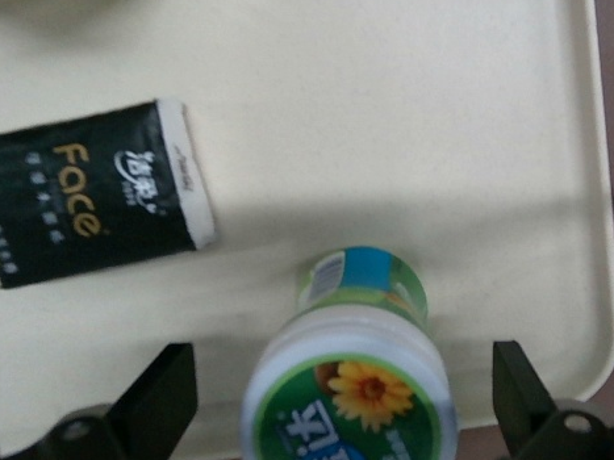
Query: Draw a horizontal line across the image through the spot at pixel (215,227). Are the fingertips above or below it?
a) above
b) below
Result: b)
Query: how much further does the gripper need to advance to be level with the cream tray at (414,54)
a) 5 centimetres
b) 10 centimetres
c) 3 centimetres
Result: a)
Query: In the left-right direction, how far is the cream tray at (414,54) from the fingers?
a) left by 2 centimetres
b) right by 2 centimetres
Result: b)
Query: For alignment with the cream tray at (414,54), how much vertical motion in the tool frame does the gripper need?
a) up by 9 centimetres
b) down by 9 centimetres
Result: a)
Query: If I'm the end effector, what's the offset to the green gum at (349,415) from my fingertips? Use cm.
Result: Right by 0 centimetres; down by 0 centimetres; back by 3 centimetres
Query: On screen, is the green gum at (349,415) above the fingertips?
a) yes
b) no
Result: b)
